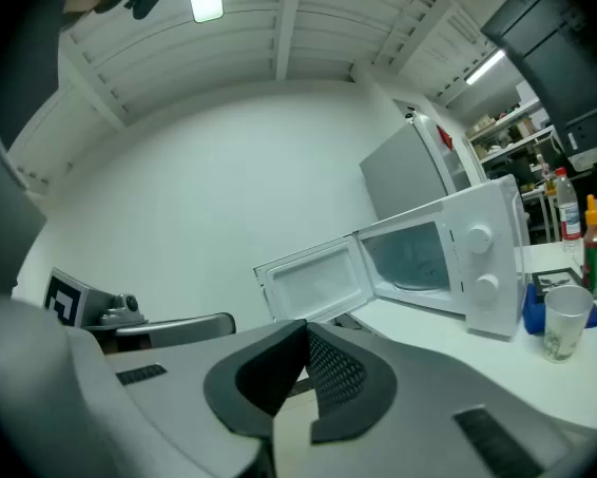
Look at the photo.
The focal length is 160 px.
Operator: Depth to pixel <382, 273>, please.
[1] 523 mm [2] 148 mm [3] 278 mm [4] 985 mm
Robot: 1
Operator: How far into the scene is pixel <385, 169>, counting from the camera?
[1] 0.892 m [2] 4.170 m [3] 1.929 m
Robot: 1
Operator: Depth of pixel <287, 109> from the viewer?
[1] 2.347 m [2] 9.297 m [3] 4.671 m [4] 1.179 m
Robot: 4
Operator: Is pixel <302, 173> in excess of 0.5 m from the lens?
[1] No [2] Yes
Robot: 2
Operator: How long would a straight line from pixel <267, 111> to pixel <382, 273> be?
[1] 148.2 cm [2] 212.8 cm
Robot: 1
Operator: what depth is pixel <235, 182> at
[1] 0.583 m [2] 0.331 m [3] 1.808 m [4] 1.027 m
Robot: 4
